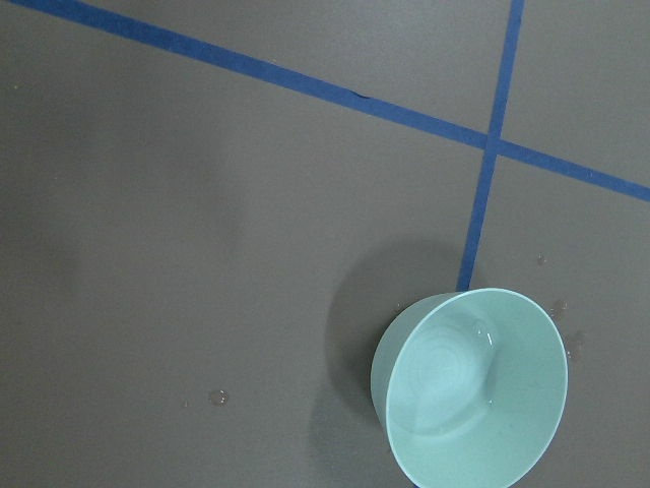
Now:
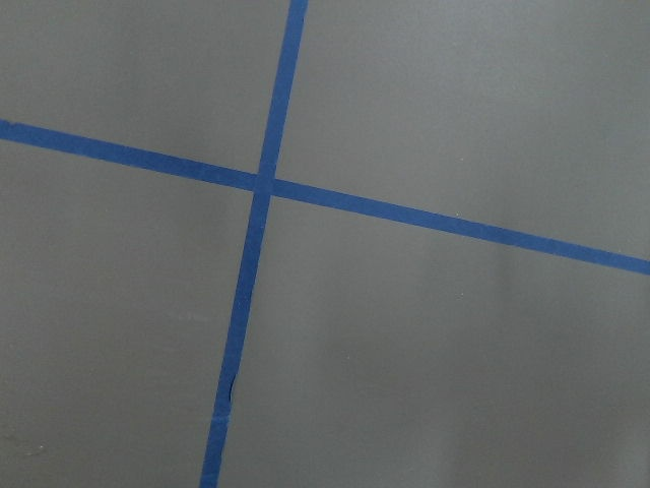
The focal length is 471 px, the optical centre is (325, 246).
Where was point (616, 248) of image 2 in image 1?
[268, 55]
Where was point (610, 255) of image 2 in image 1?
[259, 63]
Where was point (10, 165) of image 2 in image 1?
out of view
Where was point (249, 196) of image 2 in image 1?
out of view
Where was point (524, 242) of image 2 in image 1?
[118, 26]
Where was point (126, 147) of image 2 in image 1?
out of view
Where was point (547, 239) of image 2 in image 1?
[157, 27]
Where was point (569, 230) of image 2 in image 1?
[192, 19]
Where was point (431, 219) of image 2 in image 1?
out of view
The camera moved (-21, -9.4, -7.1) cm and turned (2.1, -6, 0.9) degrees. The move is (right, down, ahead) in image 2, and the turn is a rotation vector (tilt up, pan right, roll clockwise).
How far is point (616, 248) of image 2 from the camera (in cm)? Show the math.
In image 1: (268, 55)
Lens distortion: small
Without the rotation = (268, 55) rotated by (-2.1, 6, -0.9) degrees = (315, 77)
Shift in x = 315 − 616 = -301 px
Pixels from centre = 315 − 325 = -10 px
Depth = (focal length × move right − pixels from centre × move ahead) / shift = (471 × (-21) − (-10) × (-7.1)) / (-301) = (-9891 − 71) / (-301) = -9962 / (-301) = 33.1 cm
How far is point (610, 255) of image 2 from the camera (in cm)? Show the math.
In image 1: (259, 63)
Lens distortion: small
Without the rotation = (259, 63) rotated by (-2.1, 6, -0.9) degrees = (307, 85)
Shift in x = 307 − 610 = -303 px
Pixels from centre = 307 − 325 = -18 px
Depth = (focal length × move right − pixels from centre × move ahead) / shift = (471 × (-21) − (-18) × (-7.1)) / (-303) = (-9891 − 127.8) / (-303) = -10018.8 / (-303) = 33.1 cm
